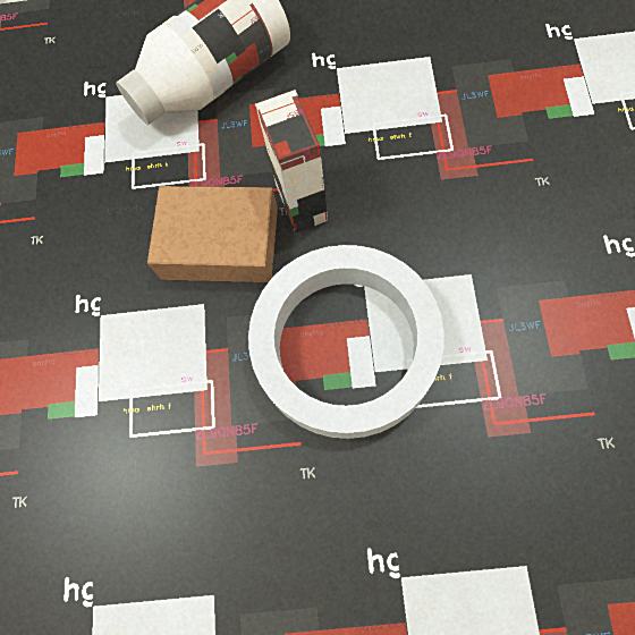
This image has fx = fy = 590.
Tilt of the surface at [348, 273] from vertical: 1°
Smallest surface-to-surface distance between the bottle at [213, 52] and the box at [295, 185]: 6.6 centimeters
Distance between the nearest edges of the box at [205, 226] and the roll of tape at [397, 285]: 0.7 centimeters
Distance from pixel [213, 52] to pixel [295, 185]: 11.1 centimeters
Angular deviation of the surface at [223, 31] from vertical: 54°
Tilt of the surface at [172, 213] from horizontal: 0°
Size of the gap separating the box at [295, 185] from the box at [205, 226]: 0.4 centimeters
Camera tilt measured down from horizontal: 71°
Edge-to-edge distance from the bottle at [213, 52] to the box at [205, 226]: 4.8 centimeters
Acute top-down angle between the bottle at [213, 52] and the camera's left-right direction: 41°
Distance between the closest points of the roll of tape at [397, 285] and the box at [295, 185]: 2.6 centimeters
